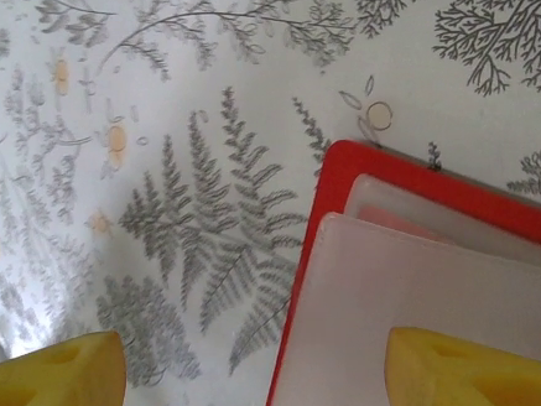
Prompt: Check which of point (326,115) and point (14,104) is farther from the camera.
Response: Point (14,104)

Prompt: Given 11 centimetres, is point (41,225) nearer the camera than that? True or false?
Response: False

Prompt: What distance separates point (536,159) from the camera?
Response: 10.4 centimetres

